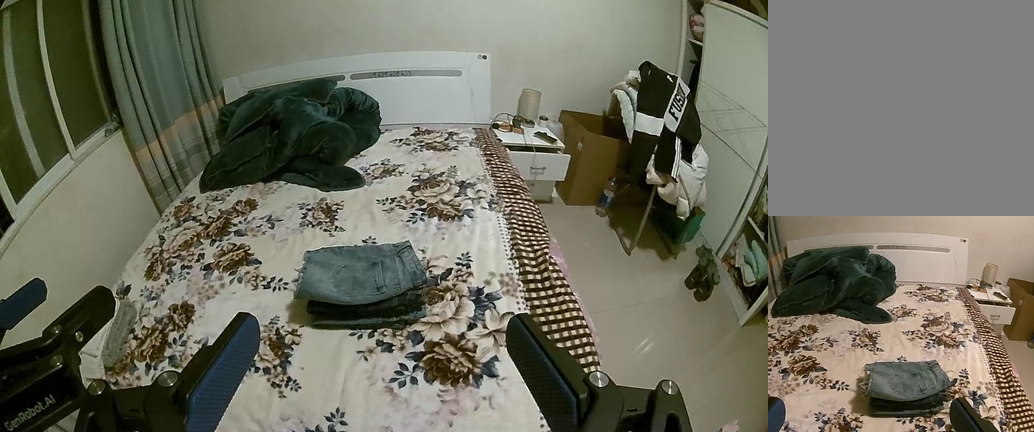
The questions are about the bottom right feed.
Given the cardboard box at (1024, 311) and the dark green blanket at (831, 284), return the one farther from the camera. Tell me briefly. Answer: The cardboard box, I'd say.
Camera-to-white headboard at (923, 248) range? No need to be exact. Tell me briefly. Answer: I'd say 1.8m.
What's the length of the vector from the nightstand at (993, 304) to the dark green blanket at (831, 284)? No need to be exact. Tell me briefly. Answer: Best guess: 1.4m.
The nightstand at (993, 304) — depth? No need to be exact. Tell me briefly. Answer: About 1.8m.
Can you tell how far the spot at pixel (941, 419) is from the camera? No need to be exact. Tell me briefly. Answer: The camera is 0.7m from the spot at pixel (941, 419).
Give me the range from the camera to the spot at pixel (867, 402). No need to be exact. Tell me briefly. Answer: Maybe 0.8m.
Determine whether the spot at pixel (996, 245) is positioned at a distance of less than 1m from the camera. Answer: Nope.
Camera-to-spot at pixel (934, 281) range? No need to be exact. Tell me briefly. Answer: That's 1.9m.
